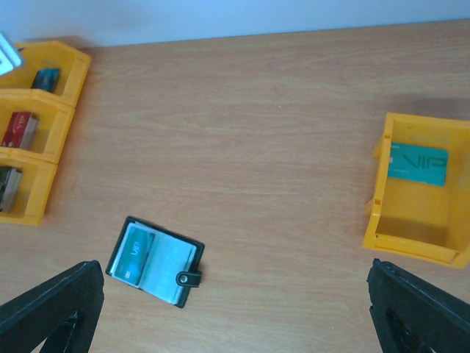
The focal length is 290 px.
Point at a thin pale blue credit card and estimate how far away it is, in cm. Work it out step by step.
Position in the image: (413, 163)
Endpoints: (415, 182), (420, 146)
Apparent span = sqrt((420 - 415)**2 + (182 - 146)**2) = 36 px
True span ~ 5.5 cm
Distance = focal length * true span / apparent span = 290 * 5.5 / 36 = 44.3 cm
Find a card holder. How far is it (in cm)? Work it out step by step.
Position in the image: (154, 259)
Endpoints: (146, 291), (170, 231)
Apparent span = sqrt((170 - 146)**2 + (291 - 231)**2) = 65 px
True span ~ 10.1 cm
Distance = focal length * true span / apparent span = 290 * 10.1 / 65 = 45.1 cm
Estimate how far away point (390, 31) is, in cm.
49.7
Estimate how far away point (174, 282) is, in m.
0.458
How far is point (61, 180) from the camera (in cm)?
57.7
